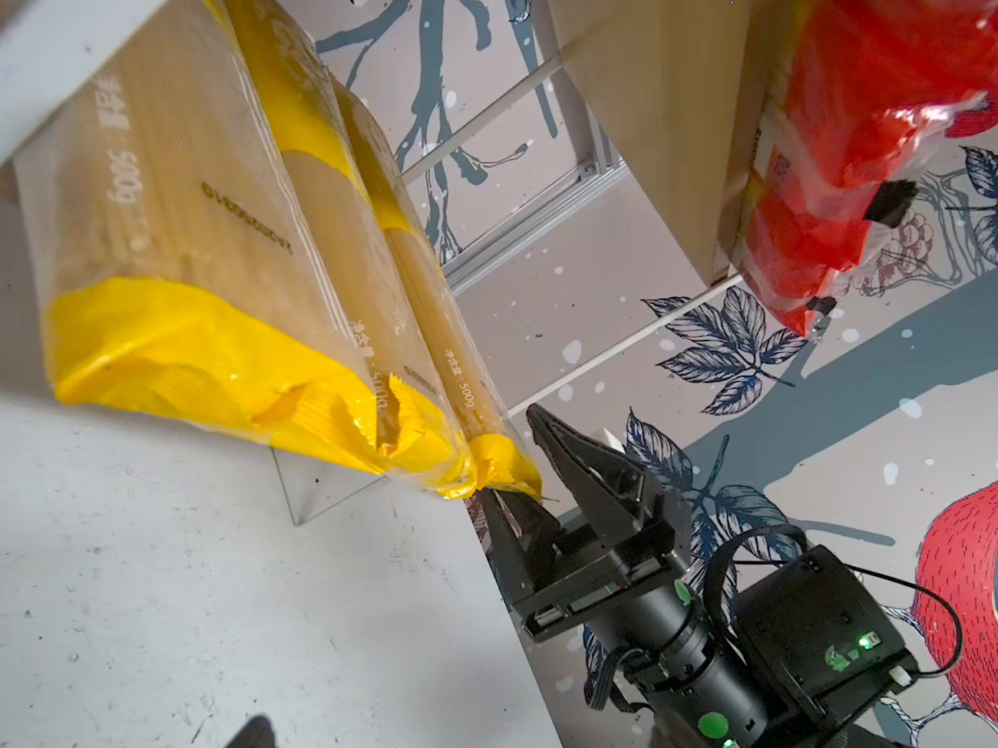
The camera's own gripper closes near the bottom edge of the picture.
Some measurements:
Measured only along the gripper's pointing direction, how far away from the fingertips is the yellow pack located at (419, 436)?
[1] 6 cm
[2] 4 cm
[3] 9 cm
3
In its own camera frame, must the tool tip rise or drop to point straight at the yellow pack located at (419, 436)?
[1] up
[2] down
1
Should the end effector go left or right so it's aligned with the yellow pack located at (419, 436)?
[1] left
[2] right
1
